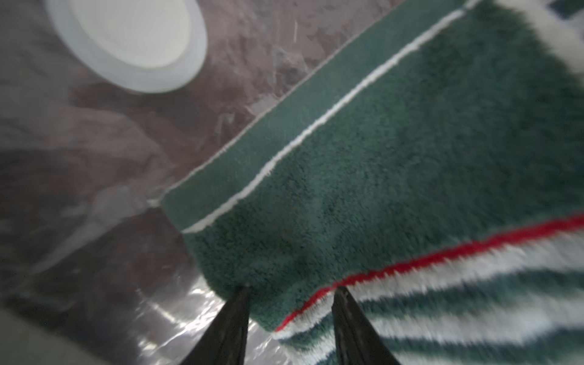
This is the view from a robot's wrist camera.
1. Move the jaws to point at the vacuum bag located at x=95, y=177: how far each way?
left by 8.8 cm; up by 4.8 cm
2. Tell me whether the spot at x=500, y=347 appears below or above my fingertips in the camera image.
below
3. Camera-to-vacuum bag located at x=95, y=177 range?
9.2 cm
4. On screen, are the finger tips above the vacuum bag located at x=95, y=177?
no
